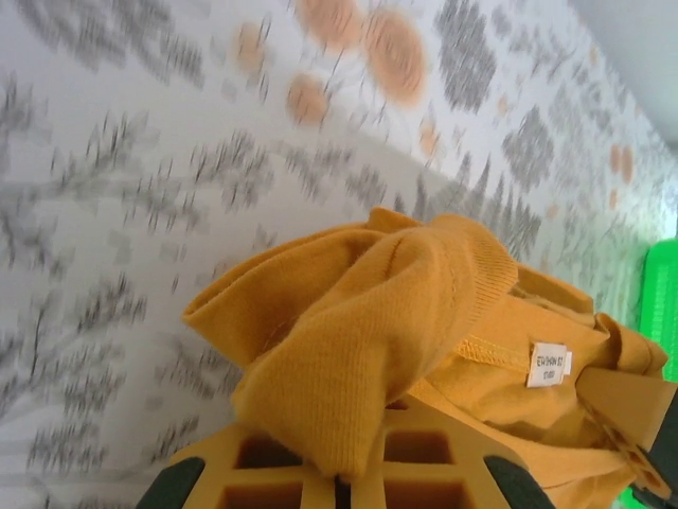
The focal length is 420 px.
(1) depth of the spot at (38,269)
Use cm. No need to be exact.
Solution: 10
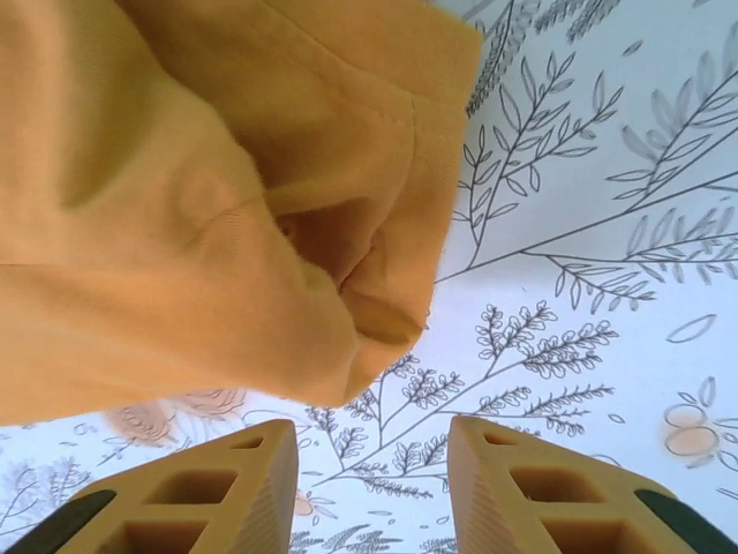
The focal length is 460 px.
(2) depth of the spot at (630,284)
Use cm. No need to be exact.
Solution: 11
